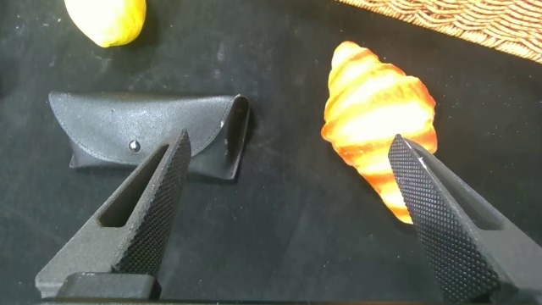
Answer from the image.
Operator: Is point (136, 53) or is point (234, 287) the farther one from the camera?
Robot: Looks like point (136, 53).
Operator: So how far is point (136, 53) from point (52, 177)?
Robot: About 14.8 cm apart.
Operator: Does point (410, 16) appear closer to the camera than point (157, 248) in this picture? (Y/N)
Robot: N.
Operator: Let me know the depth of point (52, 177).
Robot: Around 26.9 cm.
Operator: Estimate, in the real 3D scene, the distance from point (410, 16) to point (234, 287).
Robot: Somewhere around 27.6 cm.
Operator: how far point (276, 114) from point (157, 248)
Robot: I'd say 17.9 cm.
